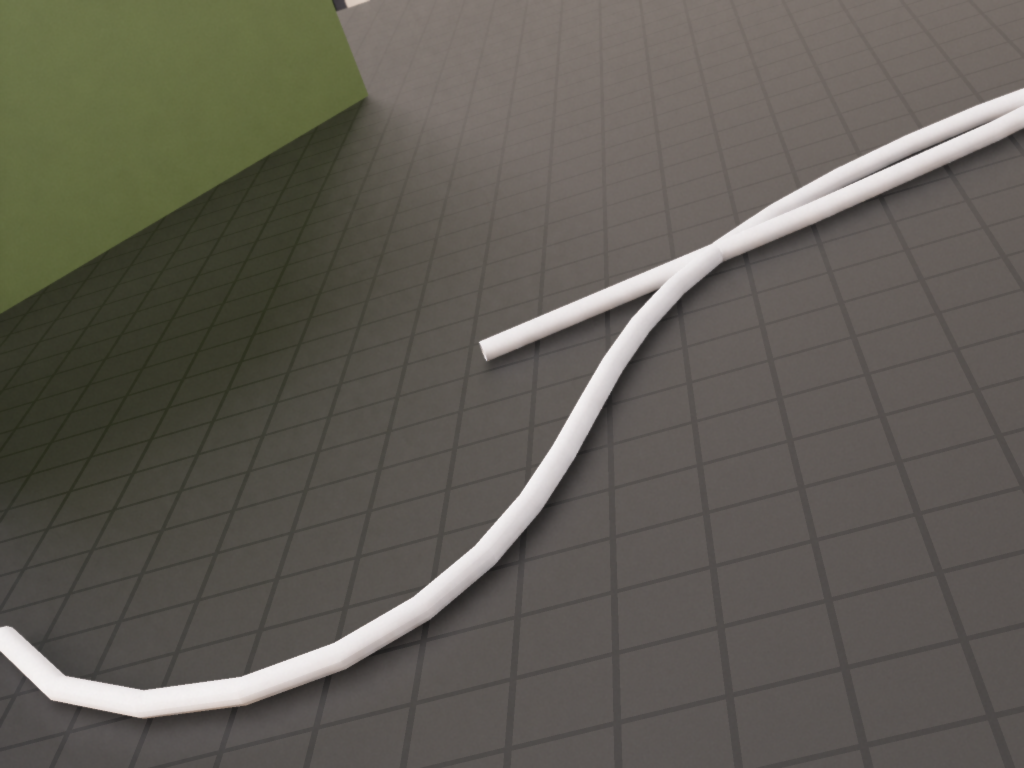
What distance separates the surface at (410, 483) from the camera in m? Roughly is fine. Leave out the unit.
=> 0.24
Is the surface at (237, 96) or the surface at (505, 521) the nearer one?
=> surface at (505, 521)
Which is nearer to us in this shot, the surface at (47, 265) or the surface at (93, 593)?
=> surface at (93, 593)
How much distance separates the camera from the surface at (232, 238) in m? Roughly is fine. Leave out the unit.
=> 0.40
How far from the camera would you say the surface at (575, 196) is in m? Roughly is fine. Leave out the unit.
=> 0.34
